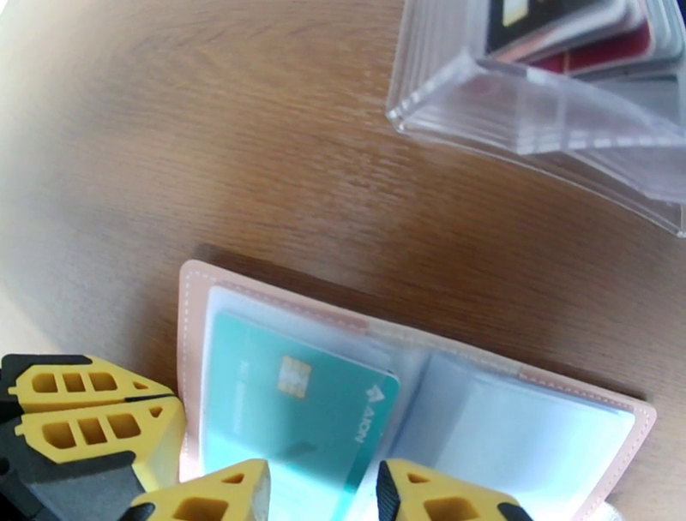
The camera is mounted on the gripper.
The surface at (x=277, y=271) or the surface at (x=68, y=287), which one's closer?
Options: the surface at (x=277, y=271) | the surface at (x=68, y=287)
the surface at (x=277, y=271)
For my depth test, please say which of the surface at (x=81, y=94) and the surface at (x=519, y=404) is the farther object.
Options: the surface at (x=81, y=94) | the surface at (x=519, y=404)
the surface at (x=81, y=94)
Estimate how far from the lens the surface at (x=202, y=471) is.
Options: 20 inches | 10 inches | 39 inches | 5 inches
5 inches
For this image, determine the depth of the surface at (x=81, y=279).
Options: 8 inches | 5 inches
5 inches
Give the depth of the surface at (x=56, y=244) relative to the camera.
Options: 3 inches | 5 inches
5 inches
